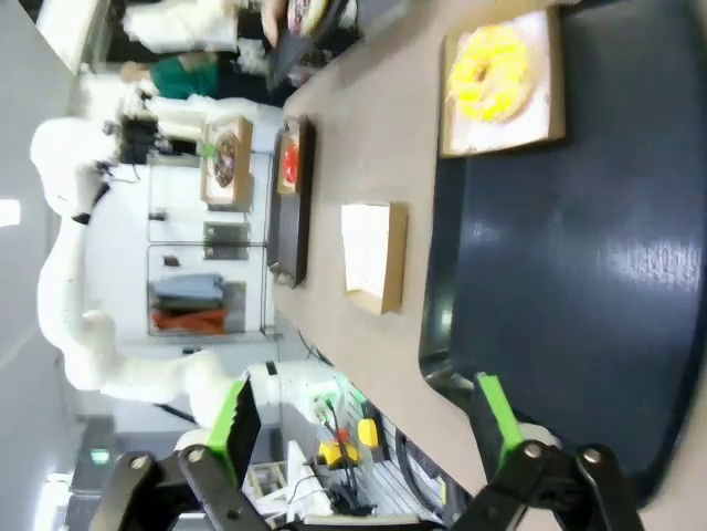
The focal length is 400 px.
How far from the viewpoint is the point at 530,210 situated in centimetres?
31.2

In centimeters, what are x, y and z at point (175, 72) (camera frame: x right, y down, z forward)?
(-119.6, -131.2, 219.7)

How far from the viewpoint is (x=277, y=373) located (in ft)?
3.338

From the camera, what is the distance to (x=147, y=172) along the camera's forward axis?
3.526 metres

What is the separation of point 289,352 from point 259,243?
1.182 meters

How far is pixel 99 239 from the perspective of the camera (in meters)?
3.396

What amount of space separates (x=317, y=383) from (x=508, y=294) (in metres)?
0.765

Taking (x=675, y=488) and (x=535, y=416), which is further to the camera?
(x=535, y=416)

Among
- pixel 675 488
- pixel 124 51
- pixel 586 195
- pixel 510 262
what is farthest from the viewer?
pixel 124 51

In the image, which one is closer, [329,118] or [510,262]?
[510,262]

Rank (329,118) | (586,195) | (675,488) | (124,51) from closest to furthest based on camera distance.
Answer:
(675,488) → (586,195) → (329,118) → (124,51)

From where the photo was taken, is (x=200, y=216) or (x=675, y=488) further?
(x=200, y=216)

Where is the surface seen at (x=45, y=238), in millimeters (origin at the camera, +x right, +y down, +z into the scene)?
(-2870, -329, 2881)

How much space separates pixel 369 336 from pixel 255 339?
153.23 inches

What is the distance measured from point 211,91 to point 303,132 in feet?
6.519

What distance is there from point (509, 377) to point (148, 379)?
0.784 metres

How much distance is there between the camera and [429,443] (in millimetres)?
441

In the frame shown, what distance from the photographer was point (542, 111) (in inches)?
10.40

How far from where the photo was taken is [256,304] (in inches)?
166.07

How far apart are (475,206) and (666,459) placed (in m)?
0.279

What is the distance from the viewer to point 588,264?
26.2 cm

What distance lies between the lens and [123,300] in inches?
140.50

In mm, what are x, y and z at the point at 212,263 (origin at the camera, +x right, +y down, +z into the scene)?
(-1506, -108, 3953)
